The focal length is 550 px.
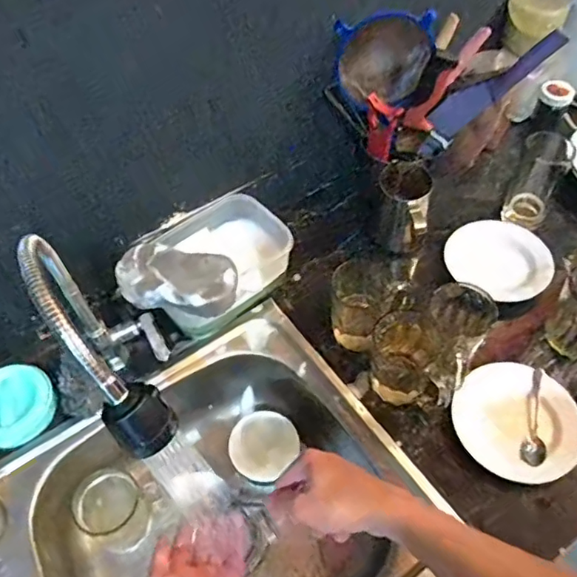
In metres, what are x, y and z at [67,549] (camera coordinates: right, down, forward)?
(-0.271, 0.321, 0.677)

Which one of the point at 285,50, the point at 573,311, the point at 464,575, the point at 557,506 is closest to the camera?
the point at 464,575

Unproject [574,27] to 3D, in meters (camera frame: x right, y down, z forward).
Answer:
(0.481, -0.438, 0.927)

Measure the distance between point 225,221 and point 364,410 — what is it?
338mm

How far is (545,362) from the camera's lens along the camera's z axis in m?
0.74

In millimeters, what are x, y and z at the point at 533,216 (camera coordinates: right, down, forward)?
(380, -112, 853)

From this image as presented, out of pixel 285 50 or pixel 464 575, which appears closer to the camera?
pixel 464 575

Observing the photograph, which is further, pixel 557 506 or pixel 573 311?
pixel 573 311

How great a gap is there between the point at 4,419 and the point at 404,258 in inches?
23.19

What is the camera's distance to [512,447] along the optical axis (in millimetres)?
640

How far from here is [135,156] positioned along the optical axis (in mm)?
735

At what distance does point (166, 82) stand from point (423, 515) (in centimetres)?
59.9

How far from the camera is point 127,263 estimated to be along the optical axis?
696 mm

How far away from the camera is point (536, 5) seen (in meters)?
0.86

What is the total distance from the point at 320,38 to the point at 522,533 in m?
0.67

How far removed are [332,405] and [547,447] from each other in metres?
0.25

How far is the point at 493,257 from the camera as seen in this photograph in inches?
31.71

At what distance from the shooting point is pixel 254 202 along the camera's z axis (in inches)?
31.78

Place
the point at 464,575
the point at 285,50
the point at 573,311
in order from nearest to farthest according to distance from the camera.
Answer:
the point at 464,575
the point at 573,311
the point at 285,50

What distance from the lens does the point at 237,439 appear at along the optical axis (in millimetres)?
734

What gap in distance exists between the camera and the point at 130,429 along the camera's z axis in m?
0.43

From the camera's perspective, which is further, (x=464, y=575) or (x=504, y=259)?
(x=504, y=259)

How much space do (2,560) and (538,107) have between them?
3.450 feet
